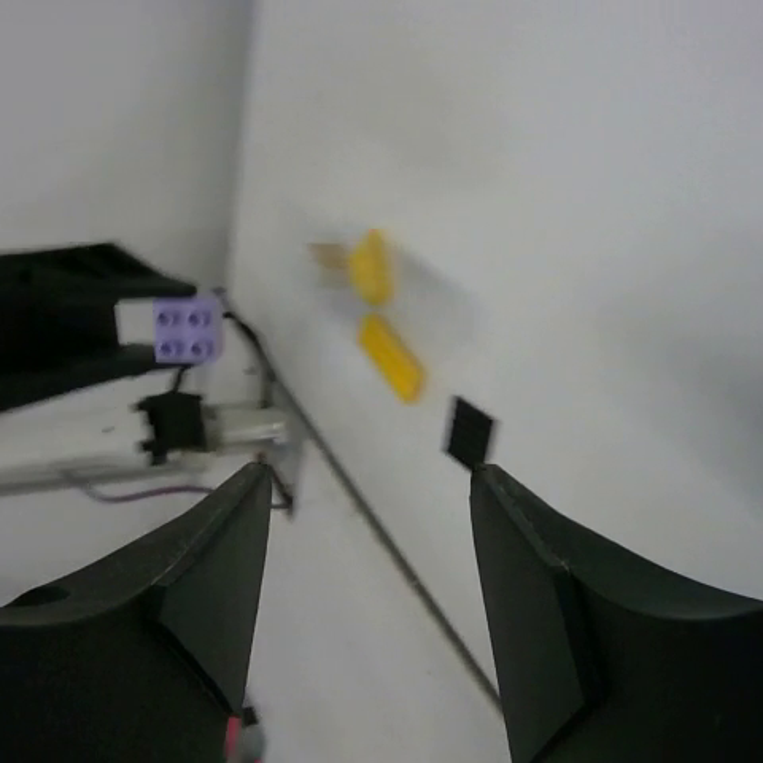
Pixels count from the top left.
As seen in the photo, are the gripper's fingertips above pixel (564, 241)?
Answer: Nope.
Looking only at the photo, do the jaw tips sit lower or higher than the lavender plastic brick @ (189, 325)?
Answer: The jaw tips are lower in the photo.
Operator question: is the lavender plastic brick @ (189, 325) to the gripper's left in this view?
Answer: yep
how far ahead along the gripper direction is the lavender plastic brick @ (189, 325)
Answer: 15.2 cm in the pointing direction.
